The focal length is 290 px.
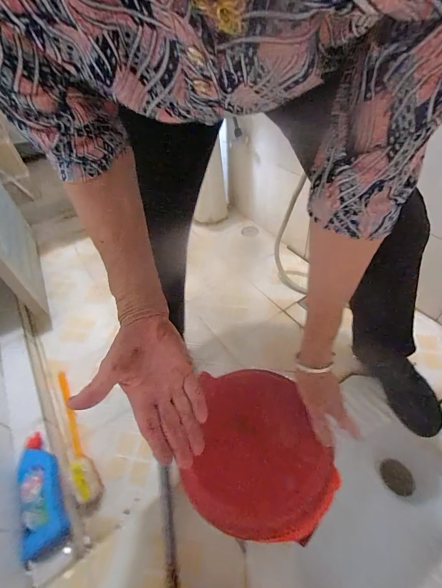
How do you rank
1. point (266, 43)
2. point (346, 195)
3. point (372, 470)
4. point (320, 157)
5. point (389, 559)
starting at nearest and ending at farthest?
point (266, 43) < point (346, 195) < point (320, 157) < point (389, 559) < point (372, 470)

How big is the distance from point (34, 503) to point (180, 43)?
0.810m

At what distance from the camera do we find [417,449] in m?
0.731

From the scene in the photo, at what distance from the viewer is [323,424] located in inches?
16.43

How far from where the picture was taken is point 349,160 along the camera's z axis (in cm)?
23.9

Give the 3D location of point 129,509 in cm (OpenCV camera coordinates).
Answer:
(-21.6, 50.9, 67.5)

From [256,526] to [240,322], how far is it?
71.3cm

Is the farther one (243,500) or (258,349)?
(258,349)

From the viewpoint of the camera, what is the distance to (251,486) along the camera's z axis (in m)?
0.413

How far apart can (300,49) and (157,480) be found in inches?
33.46

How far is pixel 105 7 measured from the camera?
0.162m

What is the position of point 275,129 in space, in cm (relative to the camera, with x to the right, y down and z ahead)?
(18.2, -54.9, 95.1)

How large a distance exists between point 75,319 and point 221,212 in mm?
809

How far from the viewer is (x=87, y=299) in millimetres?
1146

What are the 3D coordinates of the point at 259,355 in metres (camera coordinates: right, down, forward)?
(0.132, 0.212, 0.983)

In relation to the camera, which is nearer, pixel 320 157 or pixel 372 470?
pixel 320 157

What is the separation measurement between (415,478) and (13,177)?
1.948 m

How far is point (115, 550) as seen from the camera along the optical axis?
0.610m

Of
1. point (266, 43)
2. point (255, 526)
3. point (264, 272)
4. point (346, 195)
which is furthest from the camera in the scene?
point (264, 272)

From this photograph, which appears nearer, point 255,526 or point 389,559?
point 255,526

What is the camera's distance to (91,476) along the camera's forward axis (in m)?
0.710

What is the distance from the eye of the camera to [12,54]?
0.188 metres

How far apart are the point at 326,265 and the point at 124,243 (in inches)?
9.80
